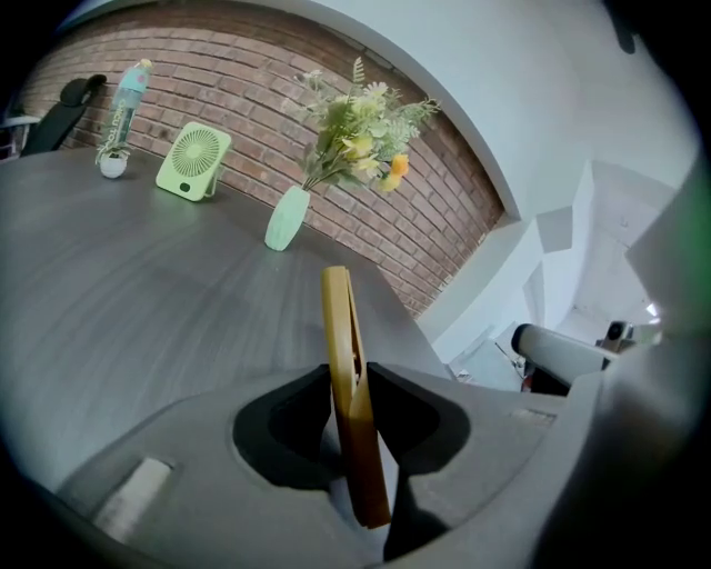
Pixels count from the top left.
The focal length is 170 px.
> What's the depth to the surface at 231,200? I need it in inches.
14.8 in.
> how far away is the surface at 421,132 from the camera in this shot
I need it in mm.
489 mm.
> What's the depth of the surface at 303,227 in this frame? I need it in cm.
55.5 cm.
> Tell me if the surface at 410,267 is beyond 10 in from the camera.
Yes.
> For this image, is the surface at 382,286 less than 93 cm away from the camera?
Yes.
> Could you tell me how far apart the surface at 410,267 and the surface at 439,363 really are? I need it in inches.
21.8 in.
